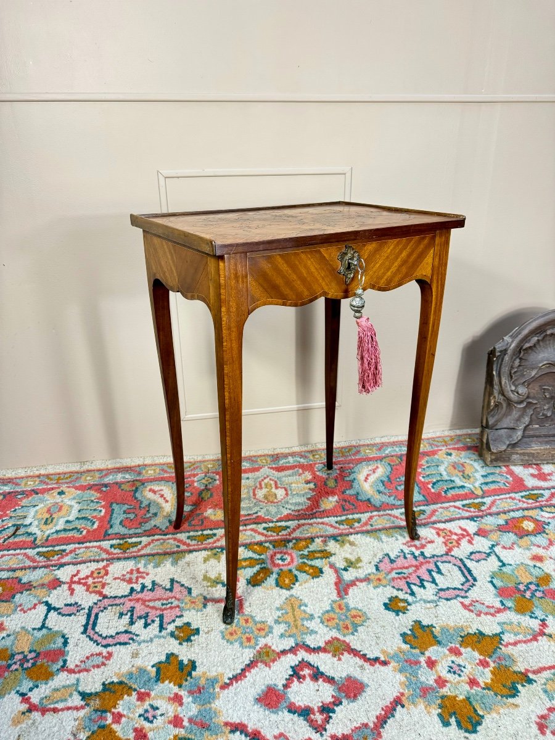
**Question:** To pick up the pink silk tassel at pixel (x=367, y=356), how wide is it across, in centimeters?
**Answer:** 4.3

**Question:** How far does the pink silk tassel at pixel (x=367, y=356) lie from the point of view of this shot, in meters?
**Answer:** 1.377

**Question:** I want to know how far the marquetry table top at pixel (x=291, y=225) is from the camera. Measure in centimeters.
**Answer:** 138.1

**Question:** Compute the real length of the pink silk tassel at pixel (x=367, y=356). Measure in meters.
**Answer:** 0.139

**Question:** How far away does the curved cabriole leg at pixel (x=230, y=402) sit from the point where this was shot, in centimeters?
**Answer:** 129.6

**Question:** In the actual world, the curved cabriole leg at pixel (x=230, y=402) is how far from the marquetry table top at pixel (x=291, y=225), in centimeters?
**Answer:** 34.6

